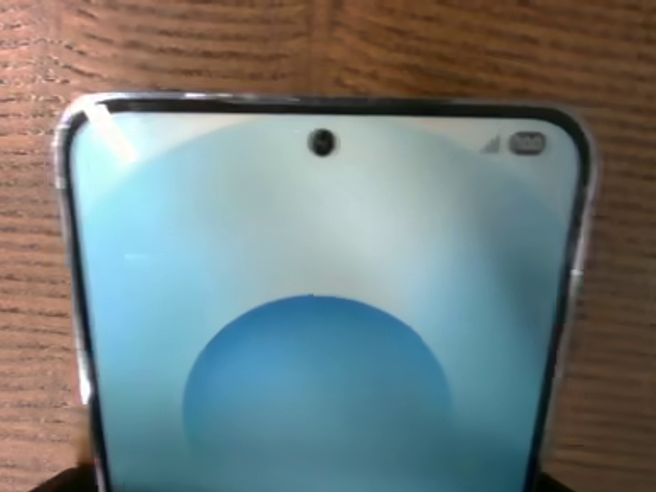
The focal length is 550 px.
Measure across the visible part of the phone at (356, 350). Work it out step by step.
Real size ≈ 7.3 cm
Opposite edges: (80, 350), (559, 350)
Apparent size = 559 − 80 = 479 px
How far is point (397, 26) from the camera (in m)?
0.07
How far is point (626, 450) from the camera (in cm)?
9.4
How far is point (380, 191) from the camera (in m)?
0.07
